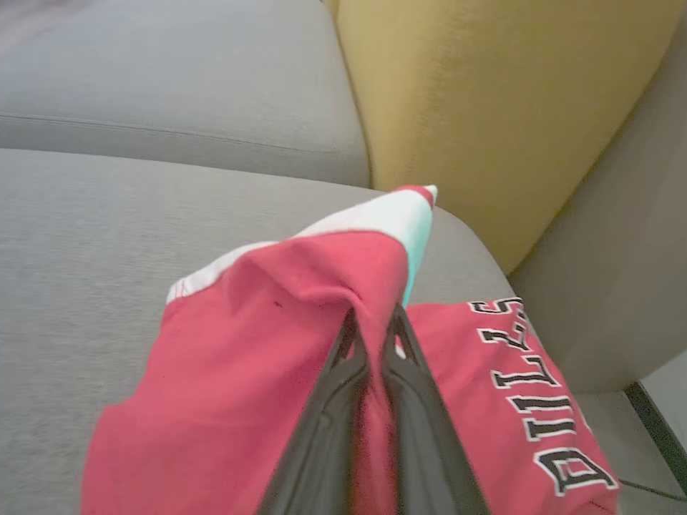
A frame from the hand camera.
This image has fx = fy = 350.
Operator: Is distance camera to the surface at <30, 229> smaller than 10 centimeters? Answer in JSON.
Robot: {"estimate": false}
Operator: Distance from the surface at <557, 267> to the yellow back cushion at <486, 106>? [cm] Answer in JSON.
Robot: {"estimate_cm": 32.8}
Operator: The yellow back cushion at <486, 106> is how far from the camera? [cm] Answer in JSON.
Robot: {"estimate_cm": 43.0}
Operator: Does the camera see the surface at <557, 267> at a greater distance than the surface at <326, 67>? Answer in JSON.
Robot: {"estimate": false}
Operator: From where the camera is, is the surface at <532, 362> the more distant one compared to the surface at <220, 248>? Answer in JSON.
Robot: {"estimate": false}
